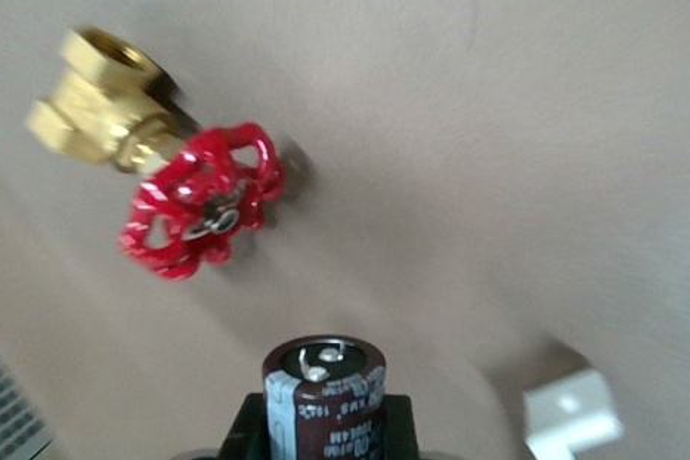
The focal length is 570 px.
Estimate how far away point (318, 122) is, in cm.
17.7
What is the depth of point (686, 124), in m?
0.160
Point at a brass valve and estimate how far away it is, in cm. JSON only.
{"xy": [203, 203], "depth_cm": 15.0}
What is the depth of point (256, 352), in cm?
20.4
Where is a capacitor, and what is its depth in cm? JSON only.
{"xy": [324, 432], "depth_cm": 13.0}
